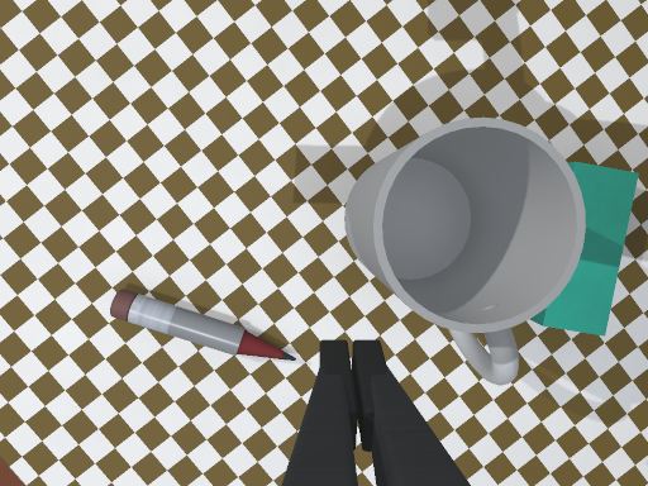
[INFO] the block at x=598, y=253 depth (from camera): 26.7 centimeters
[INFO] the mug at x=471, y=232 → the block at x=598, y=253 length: 6.4 centimeters
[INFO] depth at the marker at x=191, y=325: 26.6 centimeters
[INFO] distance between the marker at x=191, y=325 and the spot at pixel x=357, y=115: 14.1 centimeters
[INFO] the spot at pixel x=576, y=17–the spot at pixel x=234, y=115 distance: 19.2 centimeters
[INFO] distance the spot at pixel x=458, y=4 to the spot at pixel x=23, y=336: 29.3 centimeters
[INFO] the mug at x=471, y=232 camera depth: 27.7 centimeters
